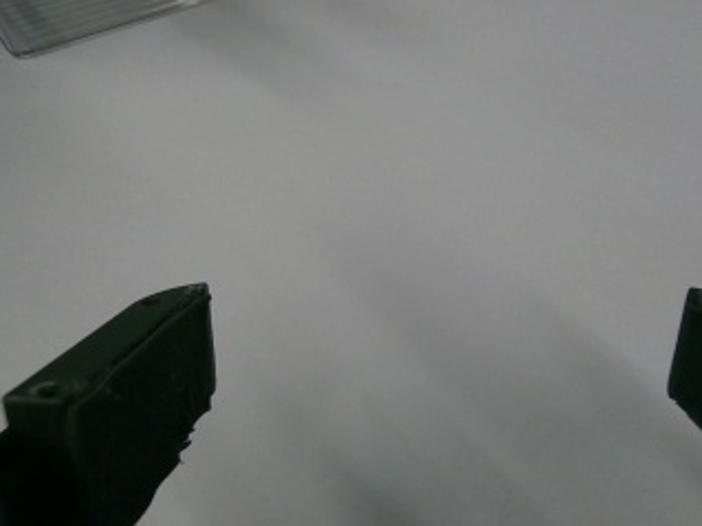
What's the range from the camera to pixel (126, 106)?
about 26 centimetres
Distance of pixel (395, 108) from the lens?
about 24 centimetres
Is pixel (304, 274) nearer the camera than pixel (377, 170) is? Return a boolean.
true
